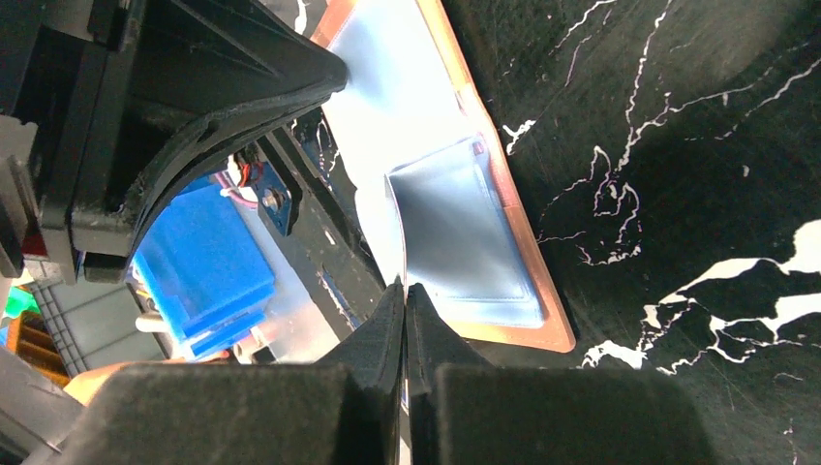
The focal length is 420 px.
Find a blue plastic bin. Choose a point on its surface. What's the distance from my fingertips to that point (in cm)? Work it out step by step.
Where the fingertips would meet: pixel (405, 290), depth ≈ 14.9 cm
Blue plastic bin: pixel (203, 268), depth ≈ 42.7 cm
Forward = object depth − fingertip depth = 42.7 − 14.9 = 27.8 cm
Right of the fingertips ≈ -21.0 cm
Down from the fingertips ≈ 1.4 cm
Distance = √(forward² + right² + down²) = √(27.8² + (-21.0)² + 1.4²) = 34.9 cm
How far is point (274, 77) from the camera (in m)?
0.155
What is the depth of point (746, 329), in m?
0.106
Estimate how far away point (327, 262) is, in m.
0.324
